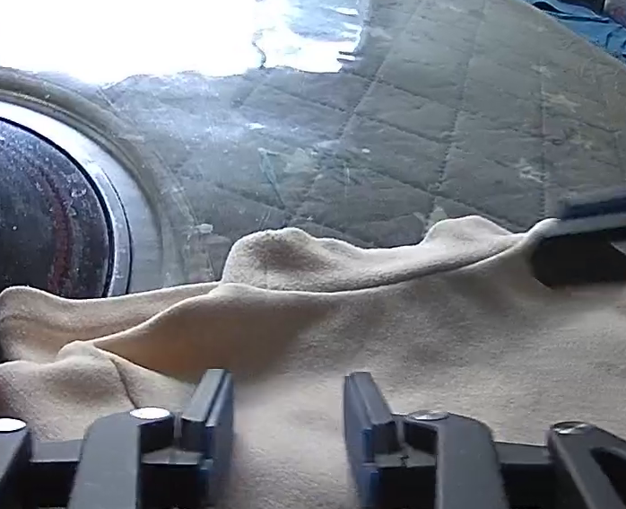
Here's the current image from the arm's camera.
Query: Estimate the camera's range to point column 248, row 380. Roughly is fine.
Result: Roughly 185 millimetres.
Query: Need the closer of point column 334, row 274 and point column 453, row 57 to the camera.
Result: Point column 334, row 274 is closer to the camera.
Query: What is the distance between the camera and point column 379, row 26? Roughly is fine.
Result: It's 487 millimetres away.
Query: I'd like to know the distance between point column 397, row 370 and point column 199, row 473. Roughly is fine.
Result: It comes to 102 millimetres.
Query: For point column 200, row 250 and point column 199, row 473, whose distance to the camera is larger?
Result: It's point column 200, row 250.
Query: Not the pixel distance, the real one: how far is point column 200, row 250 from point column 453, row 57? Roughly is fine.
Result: ~298 millimetres
